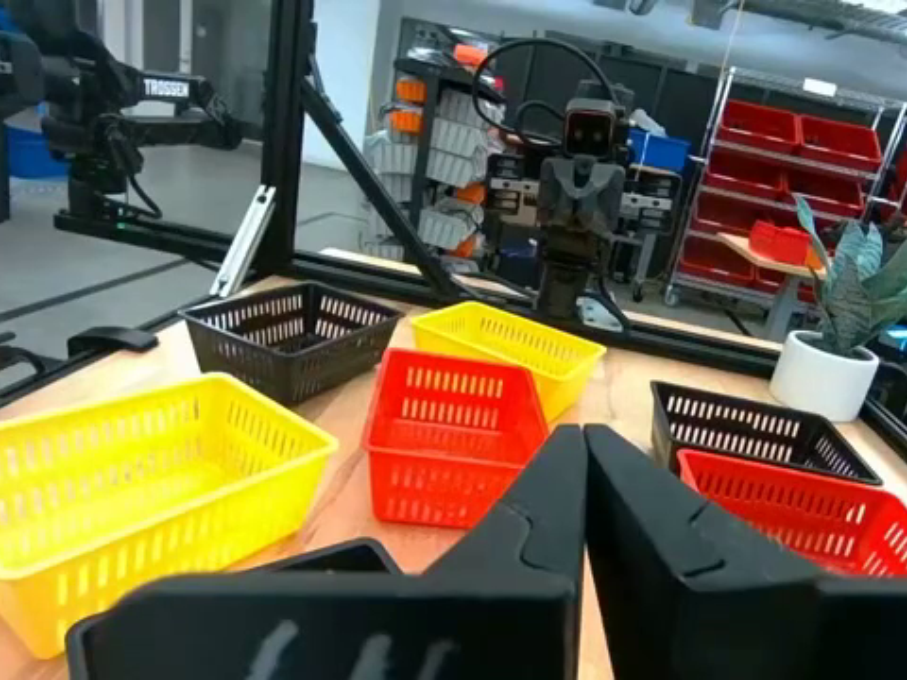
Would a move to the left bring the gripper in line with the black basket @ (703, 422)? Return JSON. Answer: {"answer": false}
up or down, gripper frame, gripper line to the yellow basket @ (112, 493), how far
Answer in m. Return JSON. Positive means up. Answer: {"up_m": -0.133}
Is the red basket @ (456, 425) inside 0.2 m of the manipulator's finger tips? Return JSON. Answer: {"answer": false}
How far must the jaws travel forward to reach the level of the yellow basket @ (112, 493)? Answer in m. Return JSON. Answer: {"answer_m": 0.180}
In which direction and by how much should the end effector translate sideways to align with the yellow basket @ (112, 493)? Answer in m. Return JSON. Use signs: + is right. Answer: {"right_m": -0.228}
